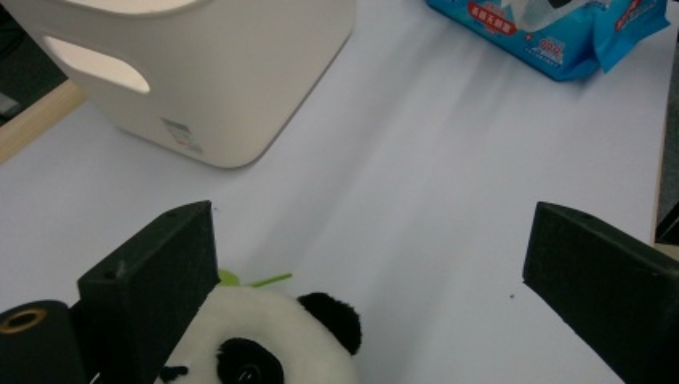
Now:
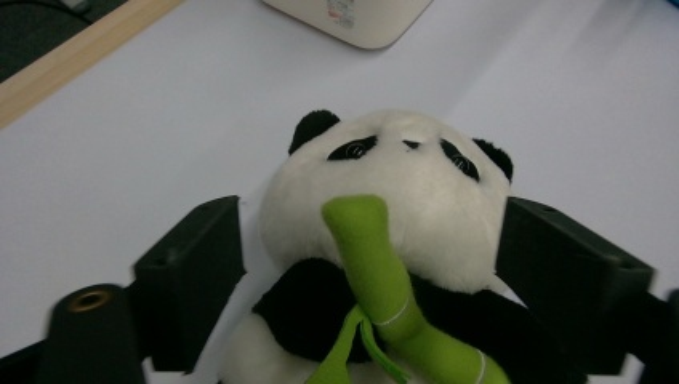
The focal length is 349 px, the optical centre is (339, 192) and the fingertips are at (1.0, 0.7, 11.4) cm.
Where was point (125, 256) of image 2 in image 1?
out of view
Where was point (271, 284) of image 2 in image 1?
out of view
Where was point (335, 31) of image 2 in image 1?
[192, 154]
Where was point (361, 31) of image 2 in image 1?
[214, 154]
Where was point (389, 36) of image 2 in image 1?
[250, 153]
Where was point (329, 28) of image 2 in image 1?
[185, 152]
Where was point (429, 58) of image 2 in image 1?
[300, 167]
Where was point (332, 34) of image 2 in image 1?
[191, 157]
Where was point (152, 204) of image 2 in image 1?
out of view
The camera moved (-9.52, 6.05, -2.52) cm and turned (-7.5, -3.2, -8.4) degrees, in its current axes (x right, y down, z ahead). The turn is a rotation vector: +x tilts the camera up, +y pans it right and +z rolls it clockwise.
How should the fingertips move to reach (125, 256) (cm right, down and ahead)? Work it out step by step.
Match in image 1: out of view, so can't triangulate
Depth by eye ≈ 25.1 cm
Right of the camera = (x − centre x) × depth ÷ focal length = (125 − 339) × 25.1 ÷ 349 = -15.4 cm
Down from the camera = (y − centre y) × depth ÷ focal length = (256 − 192) × 25.1 ÷ 349 = 4.6 cm
From the fingertips = (right, down, depth) − fingertips = (-15.4, 4.6, 25.1) − (1.0, 0.7, 11.4) = (-16.4, 3.9, 13.7) cm
Would closing now pinch that exact spot? no
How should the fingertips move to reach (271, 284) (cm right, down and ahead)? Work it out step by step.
Match in image 1: out of view, so can't triangulate
Depth by eye ≈ 24.2 cm
Right of the camera = (x − centre x) × depth ÷ focal length = (271 − 339) × 24.2 ÷ 349 = -4.7 cm
Down from the camera = (y − centre y) × depth ÷ focal length = (284 − 192) × 24.2 ÷ 349 = 6.4 cm
From the fingertips = (right, down, depth) − fingertips = (-4.7, 6.4, 24.2) − (1.0, 0.7, 11.4) = (-5.7, 5.7, 12.8) cm
Would closing now pinch that exact spot? no
